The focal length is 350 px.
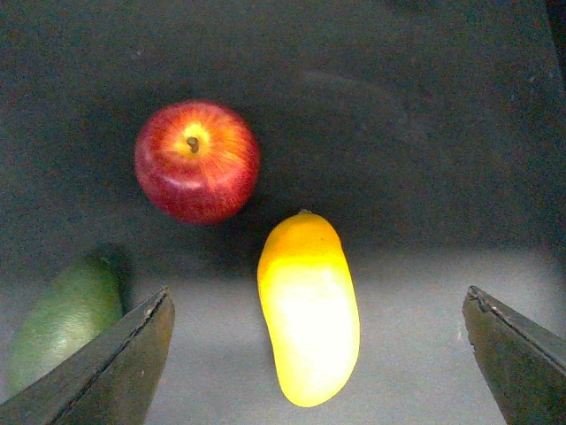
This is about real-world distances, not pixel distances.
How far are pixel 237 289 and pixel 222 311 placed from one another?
0.018 m

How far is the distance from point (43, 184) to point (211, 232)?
13.0cm

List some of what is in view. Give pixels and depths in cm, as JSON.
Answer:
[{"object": "dark green fruit", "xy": [63, 319], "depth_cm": 19.5}, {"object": "red apple", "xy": [195, 160], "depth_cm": 21.4}, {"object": "yellow-orange mango", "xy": [310, 311], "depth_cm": 20.2}]

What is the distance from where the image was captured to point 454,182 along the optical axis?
27.9 cm

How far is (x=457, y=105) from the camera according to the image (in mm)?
297

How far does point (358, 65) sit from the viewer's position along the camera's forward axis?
300 mm

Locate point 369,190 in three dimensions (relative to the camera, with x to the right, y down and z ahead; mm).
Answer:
(66, -20, 272)

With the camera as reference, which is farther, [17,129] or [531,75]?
[531,75]

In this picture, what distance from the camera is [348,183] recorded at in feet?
0.895

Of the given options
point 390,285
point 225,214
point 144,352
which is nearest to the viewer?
point 144,352

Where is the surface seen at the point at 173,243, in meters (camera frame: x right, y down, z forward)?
(-0.079, 0.019, 0.252)

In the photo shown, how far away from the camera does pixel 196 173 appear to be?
212 mm

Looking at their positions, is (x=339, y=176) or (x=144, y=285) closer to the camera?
(x=144, y=285)

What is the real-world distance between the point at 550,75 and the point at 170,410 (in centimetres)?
40.8

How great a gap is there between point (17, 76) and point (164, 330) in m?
0.297

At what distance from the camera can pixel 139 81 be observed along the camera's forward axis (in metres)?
0.284

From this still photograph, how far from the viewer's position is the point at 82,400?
0.200 ft

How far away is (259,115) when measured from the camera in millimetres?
282
